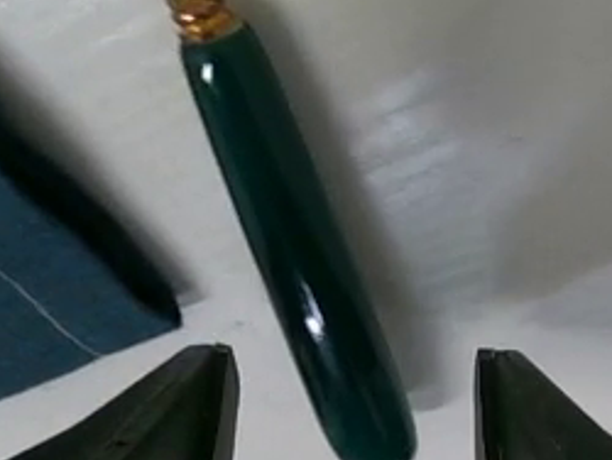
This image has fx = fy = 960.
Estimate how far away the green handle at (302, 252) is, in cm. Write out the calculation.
True span ≈ 1.3 cm
Edges: (261, 269), (340, 237)
Apparent span = √((340 - 261)² + (269 - 237)²) = 85 px
Depth = focal length × true span / apparent span = 960 × 1.3 / 85 = 14.7 cm
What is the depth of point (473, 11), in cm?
12.4
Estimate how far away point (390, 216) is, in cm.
14.7
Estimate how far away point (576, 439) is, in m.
0.10
